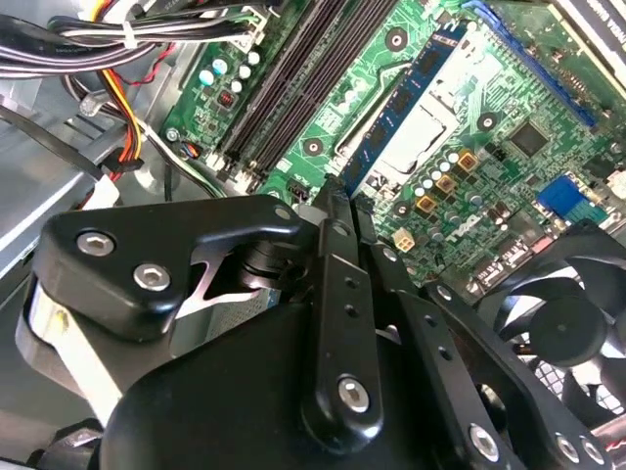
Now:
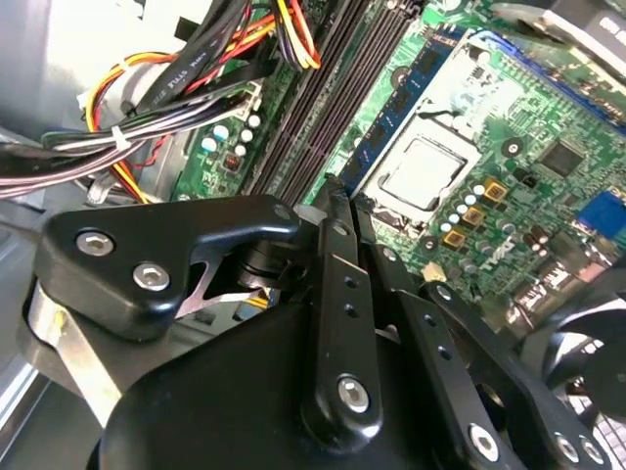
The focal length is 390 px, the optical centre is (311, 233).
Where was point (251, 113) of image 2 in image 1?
[253, 48]
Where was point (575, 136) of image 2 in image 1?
[543, 119]
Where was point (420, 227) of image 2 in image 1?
[395, 190]
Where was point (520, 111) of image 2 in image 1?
[498, 87]
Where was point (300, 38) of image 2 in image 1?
out of view
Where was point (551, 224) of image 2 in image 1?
[513, 202]
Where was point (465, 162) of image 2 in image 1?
[443, 129]
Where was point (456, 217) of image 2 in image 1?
[430, 183]
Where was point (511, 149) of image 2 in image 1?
[485, 123]
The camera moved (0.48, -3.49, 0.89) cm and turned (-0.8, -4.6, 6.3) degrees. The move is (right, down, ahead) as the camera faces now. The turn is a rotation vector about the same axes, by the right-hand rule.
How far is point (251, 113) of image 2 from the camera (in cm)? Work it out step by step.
Same point in image 1: (253, 48)
Lens distortion: small
With the camera's turn undone = (253, 48) rotated by (0.8, 4.6, -6.3) degrees = (264, 49)
Disparity in y = 49 - 113 = -64 px
Pixels from centre = 49 - 233 = -184 px
Depth = (focal length · move down - pixels from centre · move ahead) / disparity = (390 · (-3.49) - (-184) · 0.89) / (-64) = (-1361.1 - (-163.76)) / (-64) = -1197.34 / (-64) = 18.7 cm
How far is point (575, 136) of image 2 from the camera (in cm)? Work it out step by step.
Same point in image 1: (543, 119)
Lens distortion: small
With the camera's turn undone = (543, 119) rotated by (0.8, 4.6, -6.3) degrees = (573, 79)
Disparity in y = 79 - 136 = -57 px
Pixels from centre = 79 - 233 = -154 px
Depth = (focal length · move down - pixels from centre · move ahead) / disparity = (390 · (-3.49) - (-154) · 0.89) / (-57) = (-1361.1 - (-137.06)) / (-57) = -1224.04 / (-57) = 21.5 cm
